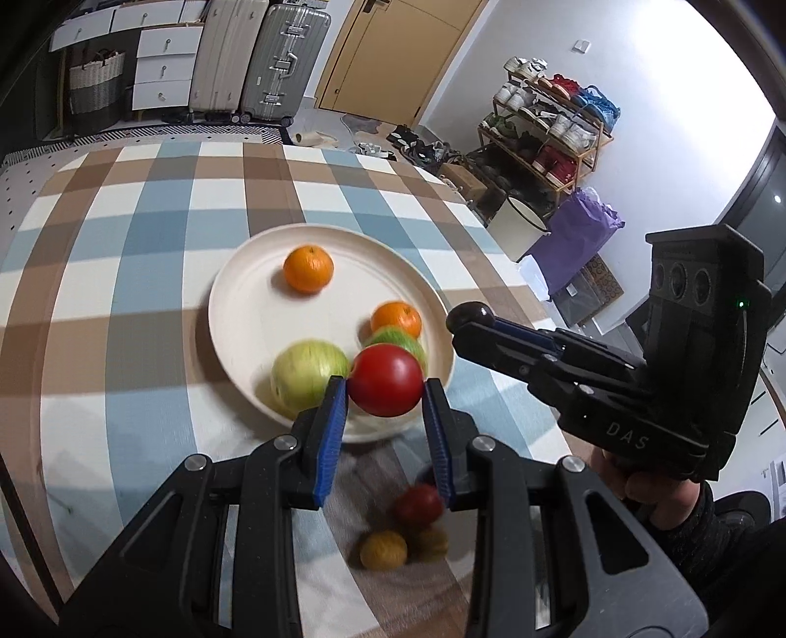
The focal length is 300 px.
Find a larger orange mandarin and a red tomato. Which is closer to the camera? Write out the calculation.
Larger orange mandarin: at (307, 266), depth ≈ 23.0 cm
Red tomato: at (386, 377), depth ≈ 11.6 cm
Depths: 11.6 < 23.0
Closer: red tomato
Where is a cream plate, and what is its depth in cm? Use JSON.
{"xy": [258, 315], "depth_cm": 21.8}
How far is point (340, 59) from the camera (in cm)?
156.3
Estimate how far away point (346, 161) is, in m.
0.450
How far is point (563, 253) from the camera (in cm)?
121.8
